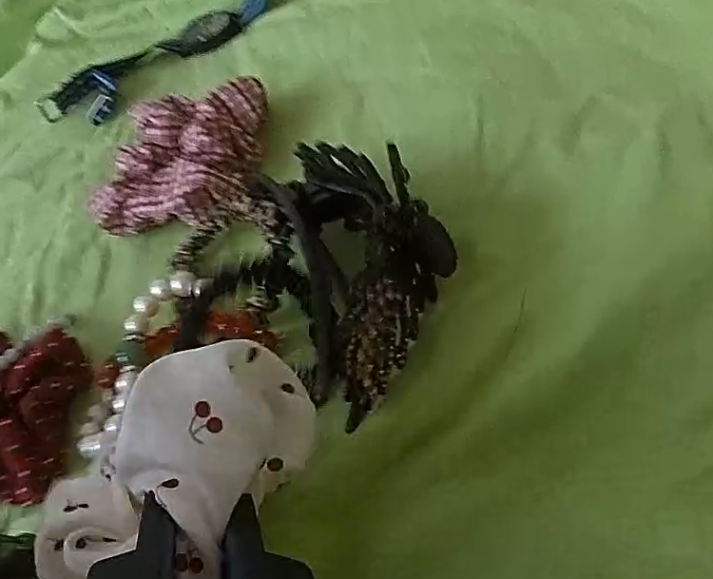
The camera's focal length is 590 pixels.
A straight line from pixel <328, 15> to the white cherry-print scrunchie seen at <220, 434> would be 28.6 centimetres long.
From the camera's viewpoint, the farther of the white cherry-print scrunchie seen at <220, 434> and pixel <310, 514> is pixel <310, 514>.
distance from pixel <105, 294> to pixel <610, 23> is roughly 26.9 centimetres
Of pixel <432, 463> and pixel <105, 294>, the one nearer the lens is pixel <432, 463>.
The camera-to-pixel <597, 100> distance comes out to 21.1 centimetres.
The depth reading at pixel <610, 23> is 23.7 centimetres.
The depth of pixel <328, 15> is 32.0 centimetres.
